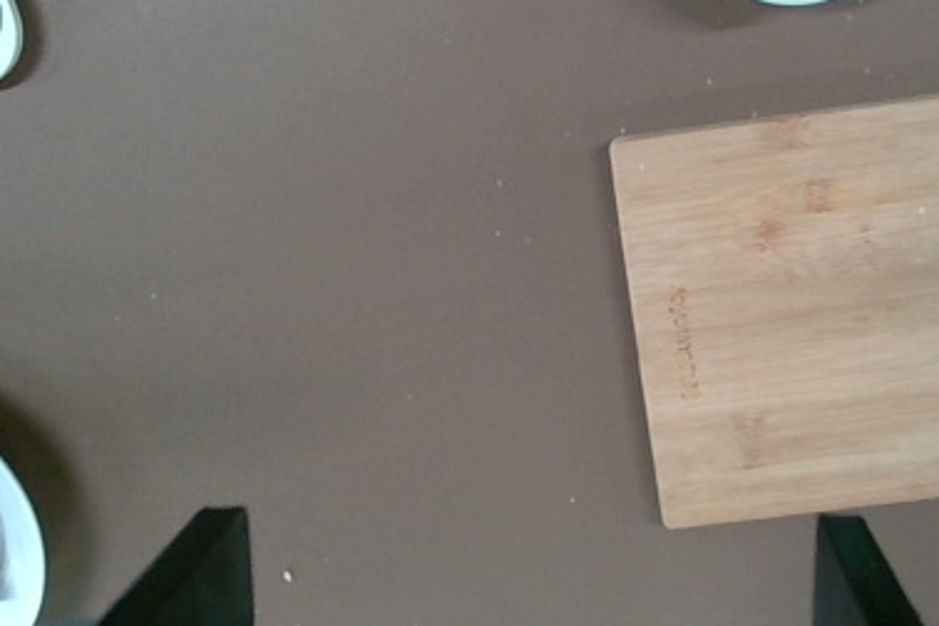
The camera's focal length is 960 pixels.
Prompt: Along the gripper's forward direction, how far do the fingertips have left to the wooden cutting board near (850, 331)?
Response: The wooden cutting board near (850, 331) is 0.376 metres ahead.

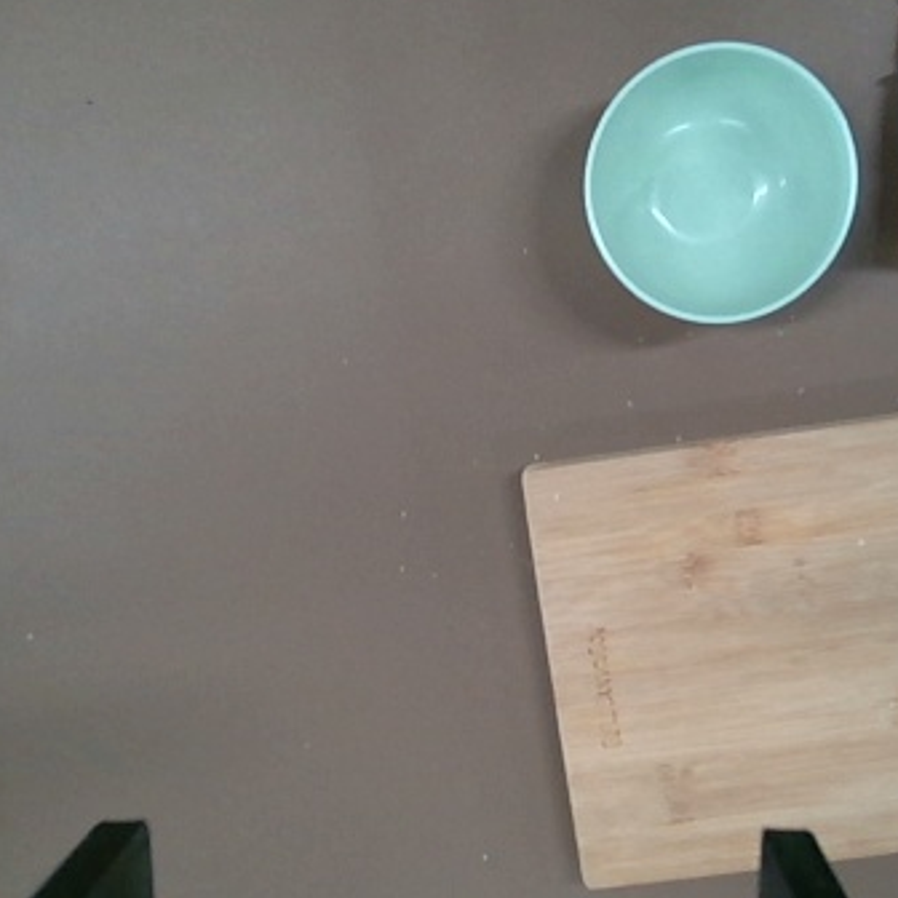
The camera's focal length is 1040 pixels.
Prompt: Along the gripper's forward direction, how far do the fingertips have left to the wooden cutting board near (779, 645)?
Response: The wooden cutting board near (779, 645) is 0.366 metres ahead.

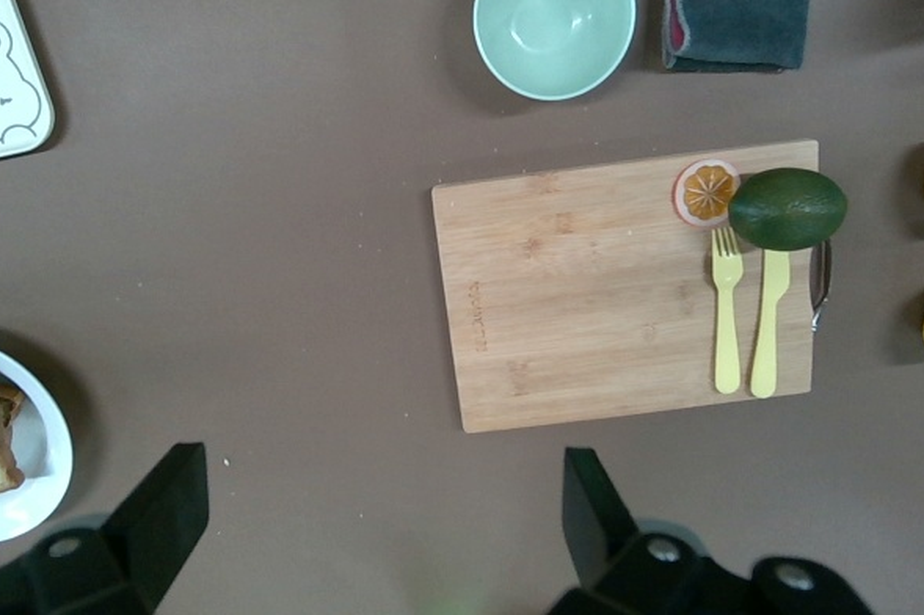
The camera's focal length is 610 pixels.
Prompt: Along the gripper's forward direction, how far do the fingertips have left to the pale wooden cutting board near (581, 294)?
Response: The pale wooden cutting board near (581, 294) is 0.375 metres ahead.

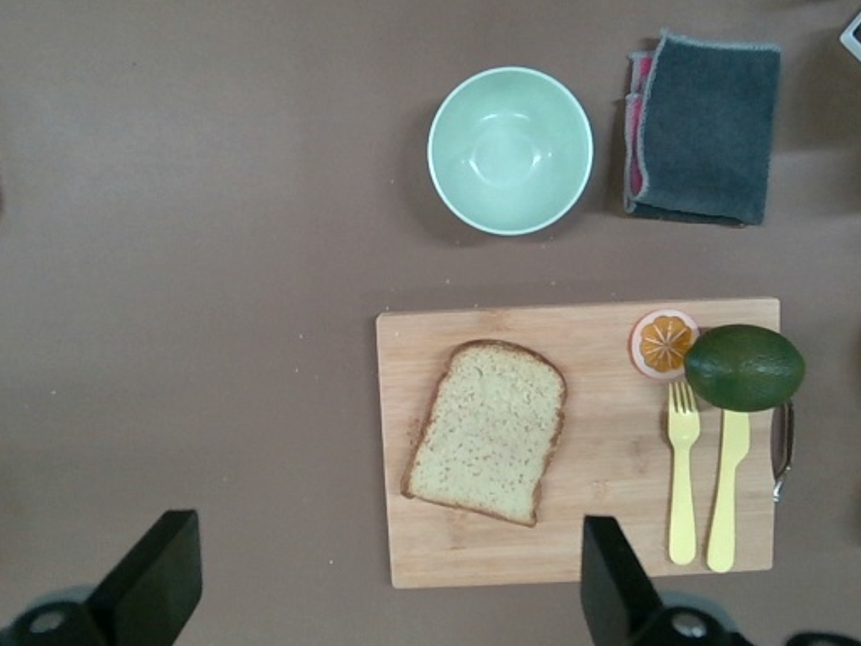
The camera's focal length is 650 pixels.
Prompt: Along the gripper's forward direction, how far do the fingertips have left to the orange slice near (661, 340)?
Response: The orange slice near (661, 340) is 0.361 metres ahead.

